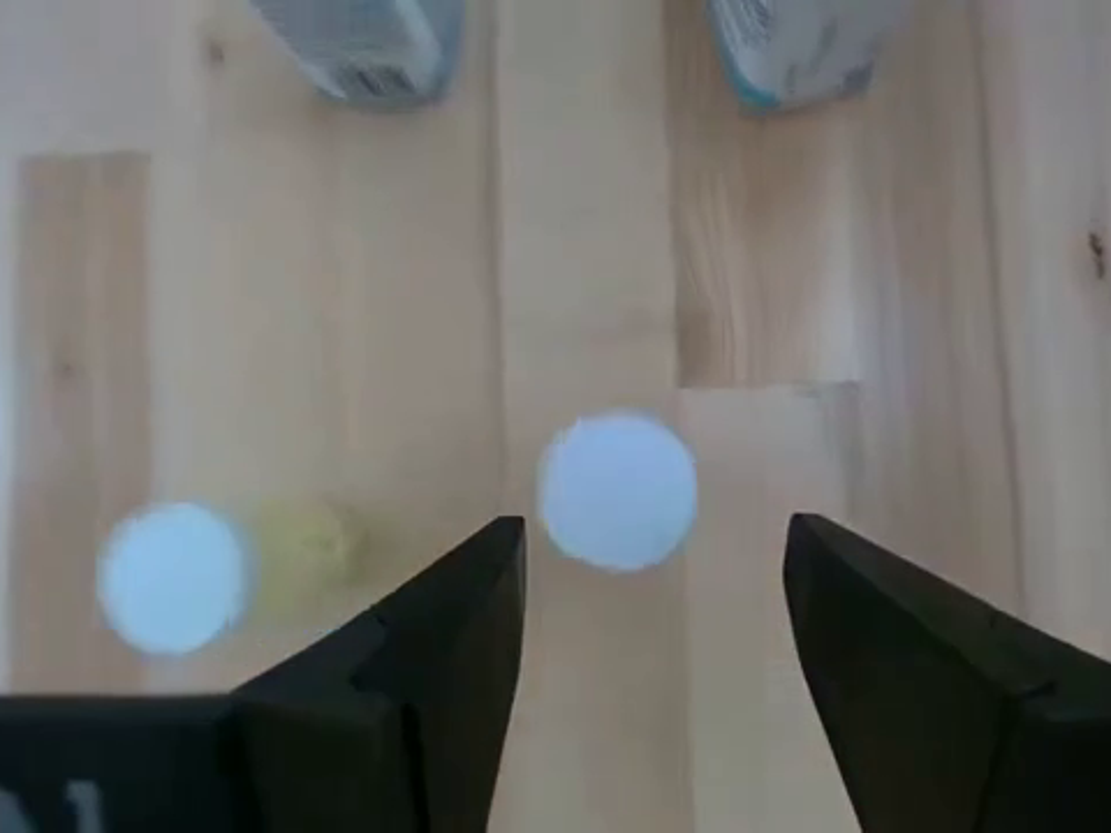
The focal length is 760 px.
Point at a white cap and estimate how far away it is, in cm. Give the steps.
Pixel: (177, 558)
Edge pixels: (98, 578), (251, 578)
Size in pixels = 251 − 98 = 153 px
Real size ≈ 2.7 cm
Distance from the camera = focal length × real size ÷ size in pixels = 760 × 2.7 ÷ 153 = 13.4 cm
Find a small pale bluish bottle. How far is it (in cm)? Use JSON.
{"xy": [373, 47], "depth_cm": 16.7}
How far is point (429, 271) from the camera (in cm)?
19.2
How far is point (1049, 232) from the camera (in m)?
0.18
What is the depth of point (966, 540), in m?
0.18
